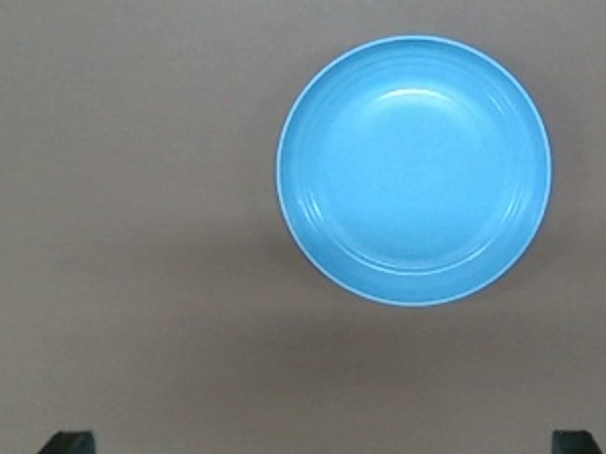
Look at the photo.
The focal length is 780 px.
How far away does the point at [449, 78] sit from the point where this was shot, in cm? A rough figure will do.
approx. 55 cm
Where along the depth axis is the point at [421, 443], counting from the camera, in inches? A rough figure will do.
approx. 24 in
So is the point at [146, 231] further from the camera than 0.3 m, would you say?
yes
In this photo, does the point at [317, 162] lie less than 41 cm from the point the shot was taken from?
no
